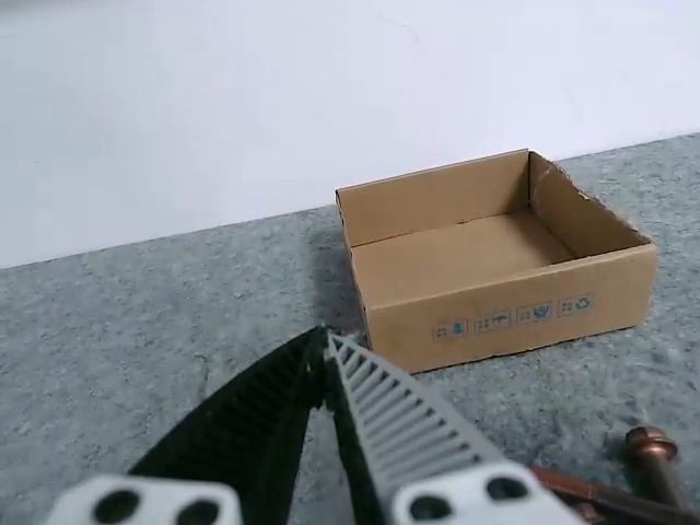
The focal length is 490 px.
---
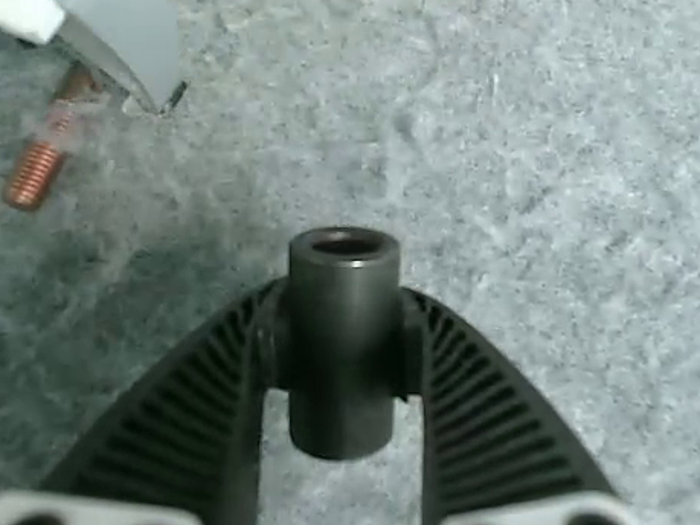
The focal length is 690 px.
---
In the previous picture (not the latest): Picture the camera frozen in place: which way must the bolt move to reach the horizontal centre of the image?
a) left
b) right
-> a
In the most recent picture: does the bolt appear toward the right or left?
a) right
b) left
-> b
